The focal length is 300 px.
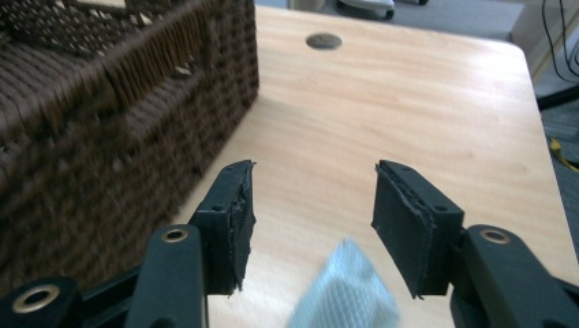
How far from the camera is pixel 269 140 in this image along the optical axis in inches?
10.93

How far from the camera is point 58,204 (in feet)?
0.44

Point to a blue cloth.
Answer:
[344,290]

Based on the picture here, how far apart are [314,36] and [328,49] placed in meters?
0.04

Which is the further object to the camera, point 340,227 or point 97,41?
point 97,41

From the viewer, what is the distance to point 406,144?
27.2 cm

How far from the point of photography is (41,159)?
4.86 inches

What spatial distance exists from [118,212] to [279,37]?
332 millimetres

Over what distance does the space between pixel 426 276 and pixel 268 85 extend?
29.6 cm

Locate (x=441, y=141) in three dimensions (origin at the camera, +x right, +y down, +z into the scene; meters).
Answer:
(0.141, -0.021, 0.274)

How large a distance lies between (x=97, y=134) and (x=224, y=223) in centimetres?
11.2

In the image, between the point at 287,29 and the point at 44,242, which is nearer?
the point at 44,242

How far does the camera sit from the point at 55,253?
139 millimetres

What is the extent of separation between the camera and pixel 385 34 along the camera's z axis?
41.6 cm

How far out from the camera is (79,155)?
0.14 meters

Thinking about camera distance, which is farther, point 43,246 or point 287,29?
point 287,29

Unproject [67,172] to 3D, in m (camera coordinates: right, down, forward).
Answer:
(-0.102, 0.004, 0.135)

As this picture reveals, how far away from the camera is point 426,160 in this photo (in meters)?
0.26
